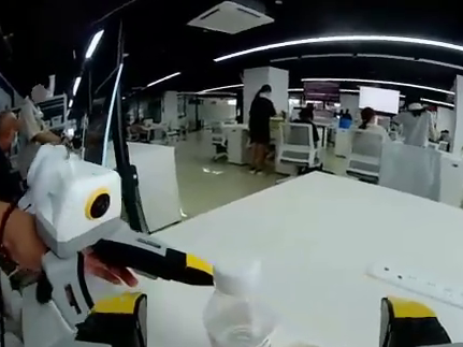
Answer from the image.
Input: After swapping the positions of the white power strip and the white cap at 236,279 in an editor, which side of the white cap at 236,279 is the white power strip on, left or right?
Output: left
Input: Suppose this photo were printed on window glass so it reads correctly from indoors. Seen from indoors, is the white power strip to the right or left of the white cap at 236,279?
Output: right
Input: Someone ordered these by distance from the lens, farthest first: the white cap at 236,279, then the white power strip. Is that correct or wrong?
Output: wrong
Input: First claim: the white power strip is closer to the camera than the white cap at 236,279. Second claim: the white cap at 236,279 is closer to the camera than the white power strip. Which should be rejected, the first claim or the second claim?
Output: the first claim
